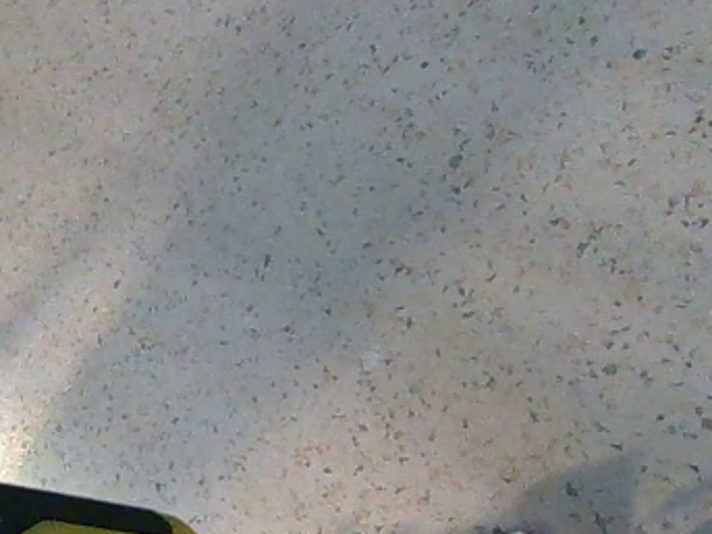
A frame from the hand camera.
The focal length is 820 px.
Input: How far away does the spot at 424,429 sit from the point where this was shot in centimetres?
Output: 25.6 cm
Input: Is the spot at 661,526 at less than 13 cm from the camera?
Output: no
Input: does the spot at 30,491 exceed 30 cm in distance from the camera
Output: no
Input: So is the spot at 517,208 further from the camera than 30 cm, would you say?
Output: no
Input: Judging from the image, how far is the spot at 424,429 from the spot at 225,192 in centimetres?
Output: 13.7 cm
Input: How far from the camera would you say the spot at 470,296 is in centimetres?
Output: 25.6 cm
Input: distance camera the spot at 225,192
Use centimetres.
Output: 33.6 cm
